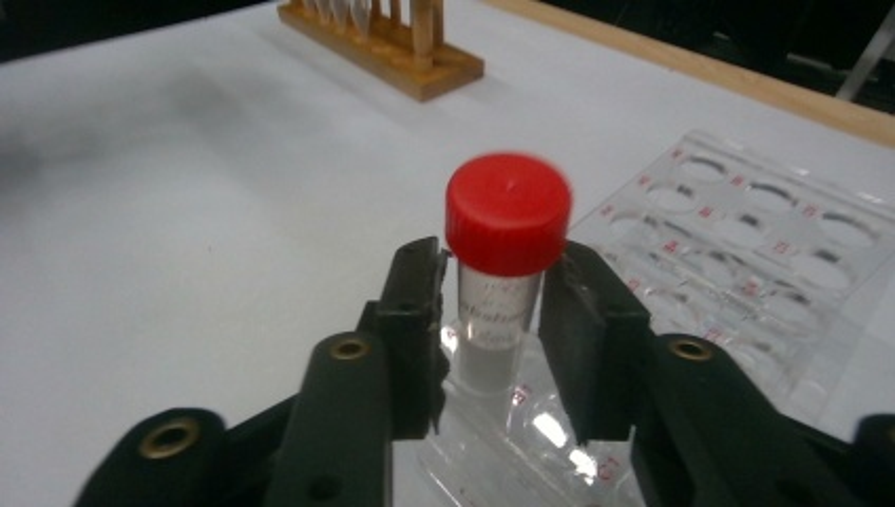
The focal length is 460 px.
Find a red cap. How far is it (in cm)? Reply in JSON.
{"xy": [507, 189], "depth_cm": 6.3}
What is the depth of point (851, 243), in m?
0.144
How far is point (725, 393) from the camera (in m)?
0.059
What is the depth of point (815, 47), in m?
1.694
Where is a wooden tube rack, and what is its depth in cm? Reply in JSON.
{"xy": [402, 51], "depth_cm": 38.6}
